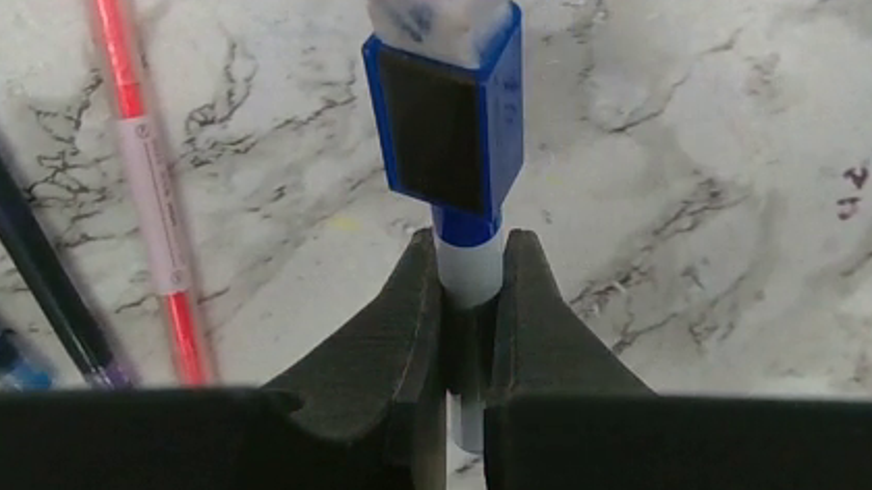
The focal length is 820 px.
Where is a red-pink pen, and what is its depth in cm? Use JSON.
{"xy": [142, 150], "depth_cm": 20.9}
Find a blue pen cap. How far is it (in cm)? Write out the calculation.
Pixel: (451, 119)
Edge pixels: (376, 120), (521, 112)
Size in the image = √((521 - 376)² + (120 - 112)²) = 145 px
Real size ≈ 1.5 cm
Depth = focal length × real size / size in the image = 820 × 1.5 / 145 = 8.5 cm
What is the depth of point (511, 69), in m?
0.08
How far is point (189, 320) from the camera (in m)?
0.22
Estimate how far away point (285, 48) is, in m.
0.22
